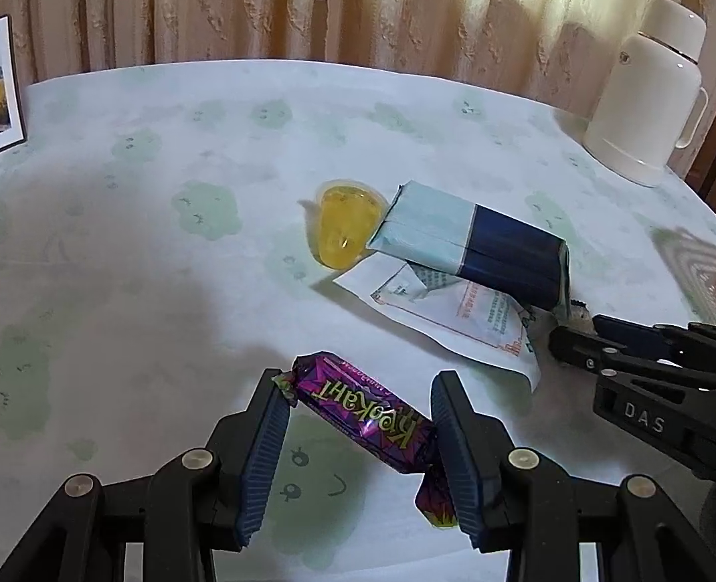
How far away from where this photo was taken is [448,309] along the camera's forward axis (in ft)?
0.64

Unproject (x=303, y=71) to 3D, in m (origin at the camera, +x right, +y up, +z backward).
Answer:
(-0.061, 0.240, -0.405)

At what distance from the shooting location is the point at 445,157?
358 mm

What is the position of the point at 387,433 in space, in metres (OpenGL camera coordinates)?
(0.008, -0.039, -0.108)

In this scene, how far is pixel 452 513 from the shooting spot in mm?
103

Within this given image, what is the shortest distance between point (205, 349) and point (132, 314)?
0.05 meters

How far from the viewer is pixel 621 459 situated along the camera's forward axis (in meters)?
0.17

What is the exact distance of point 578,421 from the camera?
186 mm

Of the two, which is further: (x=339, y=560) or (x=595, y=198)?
(x=595, y=198)

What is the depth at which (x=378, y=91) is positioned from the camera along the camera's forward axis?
0.43 meters

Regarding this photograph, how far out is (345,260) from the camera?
235 millimetres

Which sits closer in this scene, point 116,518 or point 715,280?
point 116,518

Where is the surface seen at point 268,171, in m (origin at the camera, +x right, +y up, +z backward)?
(-0.069, 0.091, -0.301)

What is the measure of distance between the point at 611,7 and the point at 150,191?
3.849ft

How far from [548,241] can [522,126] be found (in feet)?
1.00

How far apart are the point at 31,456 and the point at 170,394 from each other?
77 mm

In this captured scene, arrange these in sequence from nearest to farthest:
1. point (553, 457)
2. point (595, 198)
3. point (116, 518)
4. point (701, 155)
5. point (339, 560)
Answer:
point (116, 518) → point (339, 560) → point (553, 457) → point (595, 198) → point (701, 155)

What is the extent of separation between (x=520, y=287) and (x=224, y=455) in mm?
180

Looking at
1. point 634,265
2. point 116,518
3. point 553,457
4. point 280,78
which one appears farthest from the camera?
point 280,78

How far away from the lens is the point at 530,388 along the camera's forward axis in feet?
0.65

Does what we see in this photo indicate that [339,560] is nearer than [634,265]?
Yes

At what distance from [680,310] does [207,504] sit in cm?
35.4

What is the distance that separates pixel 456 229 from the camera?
0.23m
